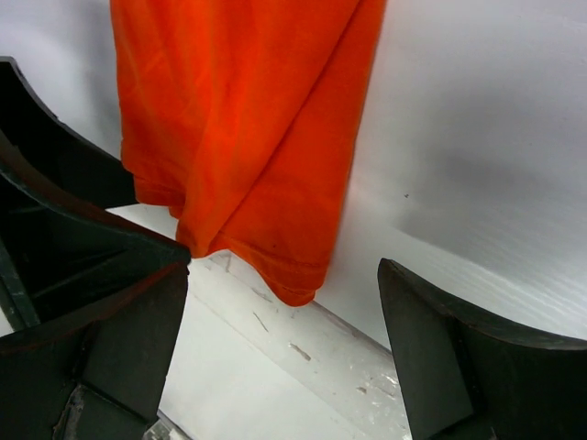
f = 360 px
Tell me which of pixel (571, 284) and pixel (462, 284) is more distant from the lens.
Pixel (462, 284).
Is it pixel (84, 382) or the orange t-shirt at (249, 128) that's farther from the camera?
The orange t-shirt at (249, 128).
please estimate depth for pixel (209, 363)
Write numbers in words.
Thirty-eight centimetres.
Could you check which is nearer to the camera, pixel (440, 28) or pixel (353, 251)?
Pixel (440, 28).
